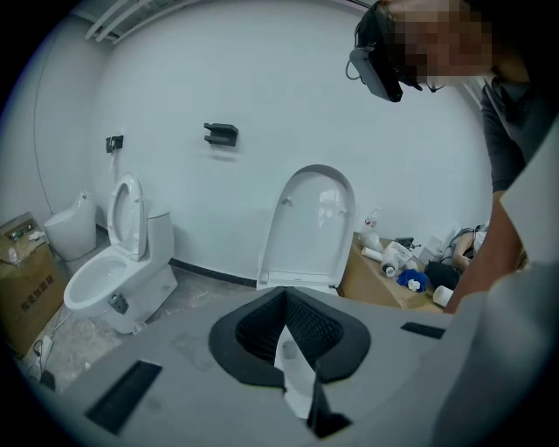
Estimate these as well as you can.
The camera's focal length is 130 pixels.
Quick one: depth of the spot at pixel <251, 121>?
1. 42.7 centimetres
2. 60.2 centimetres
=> 2. 60.2 centimetres
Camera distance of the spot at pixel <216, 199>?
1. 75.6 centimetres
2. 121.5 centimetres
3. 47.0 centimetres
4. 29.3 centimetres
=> 1. 75.6 centimetres
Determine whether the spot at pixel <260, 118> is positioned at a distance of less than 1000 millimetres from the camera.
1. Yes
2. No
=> 1. Yes
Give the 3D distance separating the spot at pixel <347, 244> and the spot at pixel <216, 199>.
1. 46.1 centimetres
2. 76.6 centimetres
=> 2. 76.6 centimetres
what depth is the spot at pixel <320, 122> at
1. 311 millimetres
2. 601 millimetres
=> 2. 601 millimetres
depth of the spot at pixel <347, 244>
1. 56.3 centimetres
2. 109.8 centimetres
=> 1. 56.3 centimetres
